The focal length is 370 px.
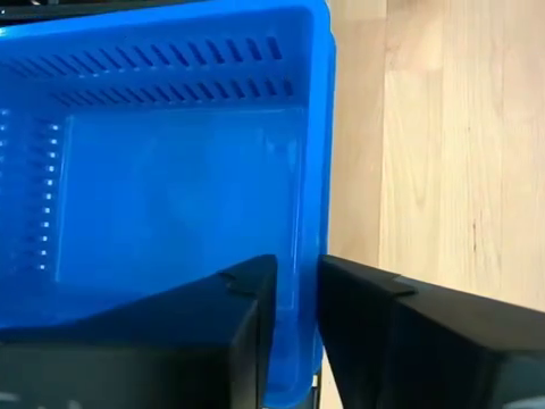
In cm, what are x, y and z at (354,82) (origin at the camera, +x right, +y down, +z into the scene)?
(7.4, -11.1, 33.6)

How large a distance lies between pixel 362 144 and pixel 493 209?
0.12m

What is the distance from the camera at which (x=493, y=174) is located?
30.8cm

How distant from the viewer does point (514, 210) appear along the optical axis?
0.991 feet

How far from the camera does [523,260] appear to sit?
0.30 m

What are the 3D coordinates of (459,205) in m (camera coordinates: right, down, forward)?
(0.156, 0.001, 0.310)

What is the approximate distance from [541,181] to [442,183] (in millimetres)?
75

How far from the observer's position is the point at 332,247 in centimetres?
32.6

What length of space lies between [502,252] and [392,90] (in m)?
0.16

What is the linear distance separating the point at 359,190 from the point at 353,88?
9.4 centimetres

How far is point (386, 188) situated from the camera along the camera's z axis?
0.32 metres

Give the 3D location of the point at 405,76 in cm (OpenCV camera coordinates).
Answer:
(11.8, -11.3, 32.8)

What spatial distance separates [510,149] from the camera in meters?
0.31

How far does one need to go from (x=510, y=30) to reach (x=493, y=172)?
0.12 m

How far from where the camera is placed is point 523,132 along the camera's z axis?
12.07 inches

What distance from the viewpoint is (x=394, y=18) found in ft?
1.10

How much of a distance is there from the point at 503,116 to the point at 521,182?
0.06 meters

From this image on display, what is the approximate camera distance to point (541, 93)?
12.08 inches
